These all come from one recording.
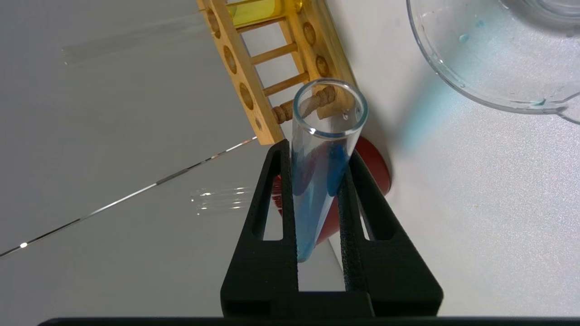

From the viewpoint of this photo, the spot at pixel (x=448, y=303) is 27.2 centimetres away.
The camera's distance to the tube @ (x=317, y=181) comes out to 11.0 centimetres.
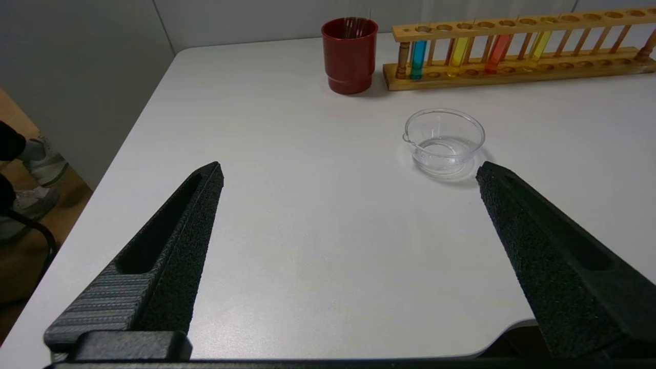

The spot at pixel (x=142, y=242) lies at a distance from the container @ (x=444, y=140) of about 40.0 centimetres.
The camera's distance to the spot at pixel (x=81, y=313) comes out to 6.6 centimetres.
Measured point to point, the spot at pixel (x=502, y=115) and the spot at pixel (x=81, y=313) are 49.7 centimetres apart.
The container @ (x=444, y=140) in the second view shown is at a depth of 42.3 centimetres.
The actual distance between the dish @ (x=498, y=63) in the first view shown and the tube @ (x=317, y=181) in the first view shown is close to 11.2 centimetres.
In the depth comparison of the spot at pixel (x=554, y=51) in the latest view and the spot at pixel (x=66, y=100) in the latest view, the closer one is the spot at pixel (x=554, y=51) in the latest view.
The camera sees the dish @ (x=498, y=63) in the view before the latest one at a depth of 14.2 centimetres.
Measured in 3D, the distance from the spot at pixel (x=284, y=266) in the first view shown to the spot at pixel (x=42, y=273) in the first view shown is 41.4 centimetres.
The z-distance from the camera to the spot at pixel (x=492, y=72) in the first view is 14.6 centimetres.
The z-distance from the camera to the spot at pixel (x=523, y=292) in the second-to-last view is 19.1 centimetres.
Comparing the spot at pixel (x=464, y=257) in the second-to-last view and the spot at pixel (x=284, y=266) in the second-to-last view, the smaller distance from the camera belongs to the spot at pixel (x=284, y=266) in the second-to-last view.
